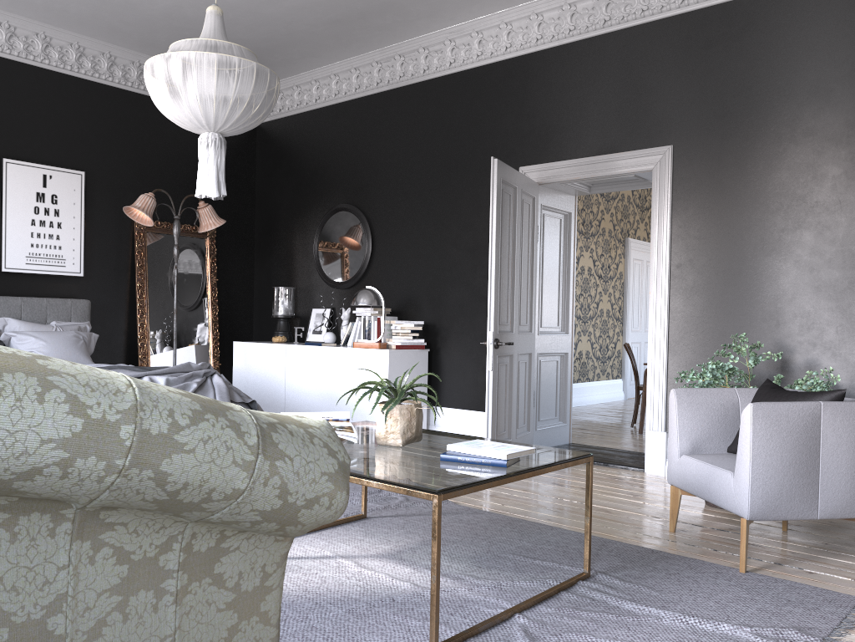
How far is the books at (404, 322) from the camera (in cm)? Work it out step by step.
Opposite edges: (389, 321), (424, 322)
Actual size ≈ 34.0 cm
Size in pixels = √((424 - 389)² + (322 - 321)²) = 35 px
Focal length ≈ 740 px
Depth = focal length · actual size / size in pixels = 740 · 34.0 / 35 = 718.9 cm
